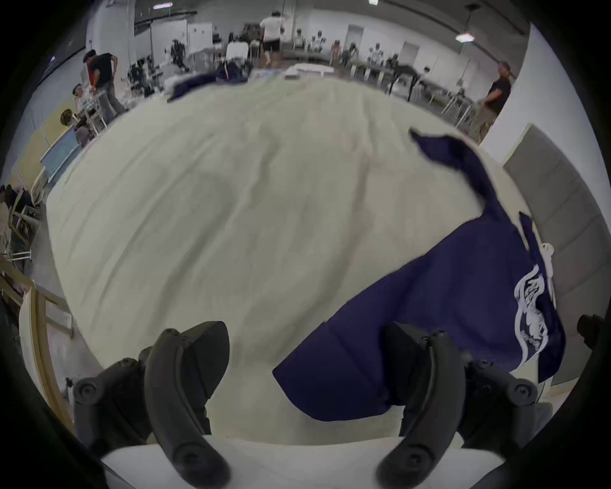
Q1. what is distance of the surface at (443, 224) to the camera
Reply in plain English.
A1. Measured from the camera, the surface at (443, 224) is 19.3 cm away.

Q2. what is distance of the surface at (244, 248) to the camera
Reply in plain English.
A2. Measured from the camera, the surface at (244, 248) is 14.9 cm away.

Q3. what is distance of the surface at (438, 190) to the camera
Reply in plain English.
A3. Measured from the camera, the surface at (438, 190) is 22.7 cm away.

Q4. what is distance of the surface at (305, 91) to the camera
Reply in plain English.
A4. Measured from the camera, the surface at (305, 91) is 38.5 cm away.

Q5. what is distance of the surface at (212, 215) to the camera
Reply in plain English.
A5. Measured from the camera, the surface at (212, 215) is 16.1 cm away.

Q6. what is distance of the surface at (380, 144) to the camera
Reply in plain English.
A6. Measured from the camera, the surface at (380, 144) is 26.5 cm away.

